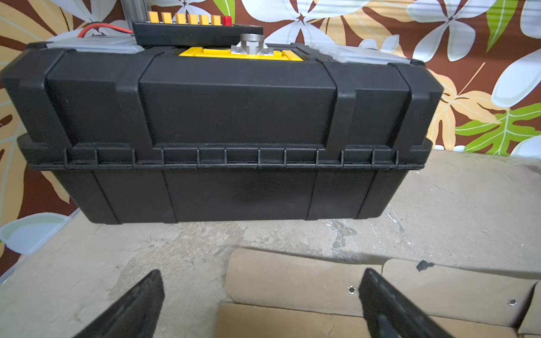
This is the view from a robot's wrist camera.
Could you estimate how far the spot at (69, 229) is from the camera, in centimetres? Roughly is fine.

24 centimetres.

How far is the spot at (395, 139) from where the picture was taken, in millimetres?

201 millimetres.

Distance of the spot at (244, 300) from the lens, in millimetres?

190 millimetres.

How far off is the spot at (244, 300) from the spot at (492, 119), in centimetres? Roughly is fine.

63 centimetres.

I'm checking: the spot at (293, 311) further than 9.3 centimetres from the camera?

Yes.

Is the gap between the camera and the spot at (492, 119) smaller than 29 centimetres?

No.

